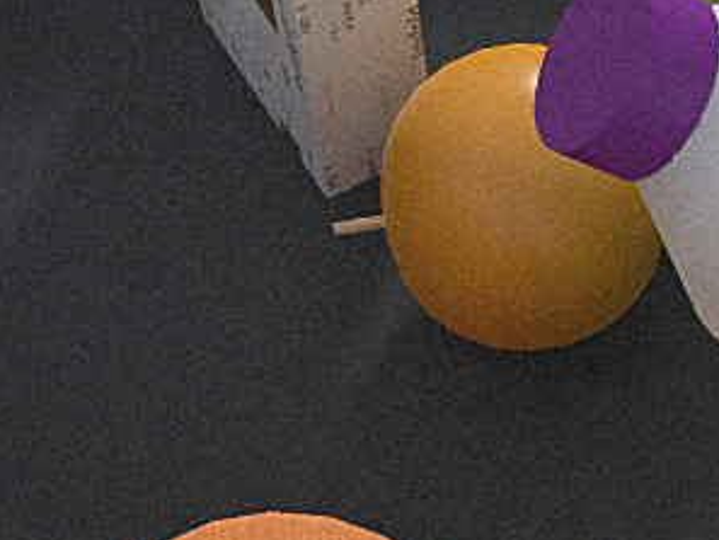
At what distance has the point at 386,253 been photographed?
590 mm

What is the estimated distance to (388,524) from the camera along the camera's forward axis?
1.805ft

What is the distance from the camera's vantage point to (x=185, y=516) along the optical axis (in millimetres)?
556

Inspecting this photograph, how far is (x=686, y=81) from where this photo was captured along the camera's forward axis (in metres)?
0.412

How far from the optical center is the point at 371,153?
0.596 m

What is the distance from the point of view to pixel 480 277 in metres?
0.533

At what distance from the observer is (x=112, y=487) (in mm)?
562

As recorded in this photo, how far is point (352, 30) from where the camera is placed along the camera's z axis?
1.850ft
